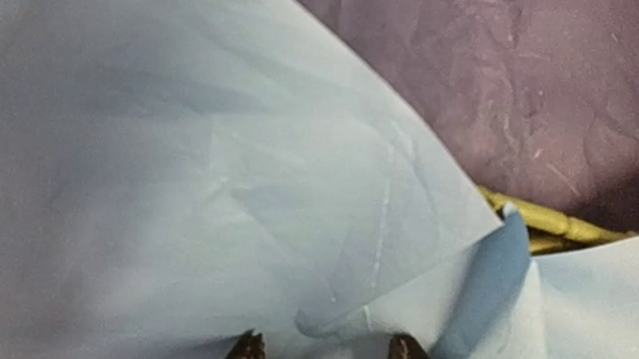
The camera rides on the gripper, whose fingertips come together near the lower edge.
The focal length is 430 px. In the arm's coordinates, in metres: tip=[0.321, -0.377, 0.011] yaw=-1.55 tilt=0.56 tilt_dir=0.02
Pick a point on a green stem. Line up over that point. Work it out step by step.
Green stem: at (553, 225)
Going straight down, the gripper lands at: (327, 357)
Gap right in the image ~ 0.052 m
Gap up in the image ~ 0.032 m
Image right, in the arm's axes = (cos(yaw), sin(yaw)) = (cos(-1.55), sin(-1.55)) = (0.021, -1.000)
Image up, in the arm's axes = (-sin(yaw), cos(yaw)) = (1.000, 0.021)
Move = gap right * image right + gap up * image up = 0.052 * (0.021, -1.000) + 0.032 * (1.000, 0.021) = (0.033, -0.051) m
New position = tip + move = (0.321, -0.377) + (0.033, -0.051) = (0.354, -0.428) m
Length of the move = sqrt(0.033**2 + (-0.051)**2) = 0.061 m
Already lined up (within 0.02 m)? 0.061 >= 0.02, so no
